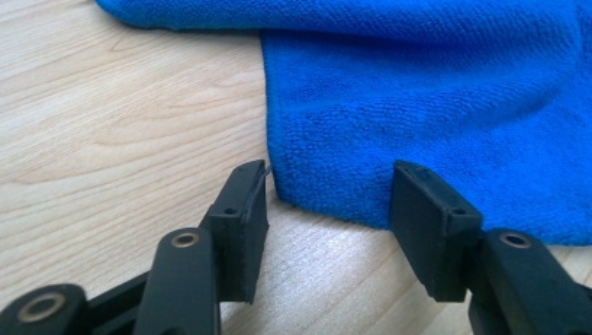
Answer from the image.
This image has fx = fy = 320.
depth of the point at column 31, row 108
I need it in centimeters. 13.3 cm.
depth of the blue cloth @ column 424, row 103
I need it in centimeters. 11.0 cm.
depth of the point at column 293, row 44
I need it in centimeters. 15.2 cm.
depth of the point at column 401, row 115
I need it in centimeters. 10.7 cm.
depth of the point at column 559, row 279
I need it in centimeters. 5.5 cm.
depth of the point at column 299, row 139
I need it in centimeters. 9.9 cm.
